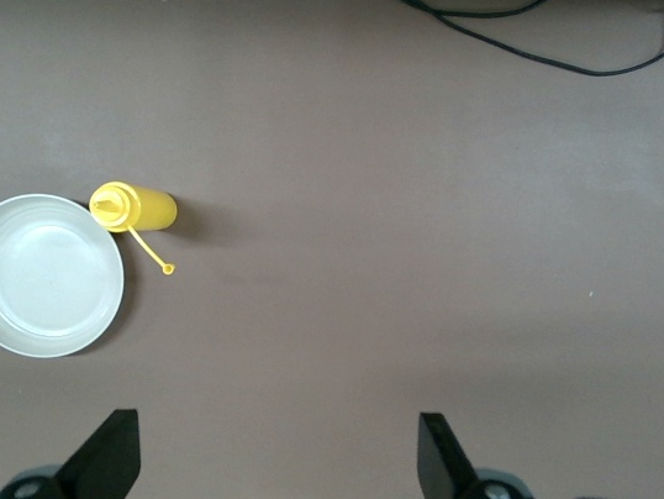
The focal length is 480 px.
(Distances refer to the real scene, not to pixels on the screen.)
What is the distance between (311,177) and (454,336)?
0.268 meters

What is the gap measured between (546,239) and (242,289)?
0.383 meters

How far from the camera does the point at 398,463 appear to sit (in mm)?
614

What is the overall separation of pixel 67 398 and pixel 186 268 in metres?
0.227

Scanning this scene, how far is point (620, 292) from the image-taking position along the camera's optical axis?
61.3cm

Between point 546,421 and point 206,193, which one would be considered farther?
point 546,421

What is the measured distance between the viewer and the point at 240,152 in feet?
1.899

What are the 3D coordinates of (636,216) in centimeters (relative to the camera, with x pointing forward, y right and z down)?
(60.7, 38.0, -4.1)

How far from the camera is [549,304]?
60.9 centimetres

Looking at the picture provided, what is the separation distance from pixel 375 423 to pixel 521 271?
0.870ft

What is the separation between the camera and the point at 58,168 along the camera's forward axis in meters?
0.571

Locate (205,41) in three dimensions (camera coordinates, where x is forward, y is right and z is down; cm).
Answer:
(57.0, -15.3, -25.2)

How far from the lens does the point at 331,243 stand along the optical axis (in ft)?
1.939

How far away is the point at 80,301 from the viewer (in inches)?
22.71

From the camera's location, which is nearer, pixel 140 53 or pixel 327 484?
pixel 140 53

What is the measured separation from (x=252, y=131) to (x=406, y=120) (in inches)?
7.43

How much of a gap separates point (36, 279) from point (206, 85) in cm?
31.8

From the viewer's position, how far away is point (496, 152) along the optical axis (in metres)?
0.594

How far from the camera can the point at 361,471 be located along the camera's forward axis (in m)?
0.612

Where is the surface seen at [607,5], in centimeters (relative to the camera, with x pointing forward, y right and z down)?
(59.0, 33.6, -29.8)
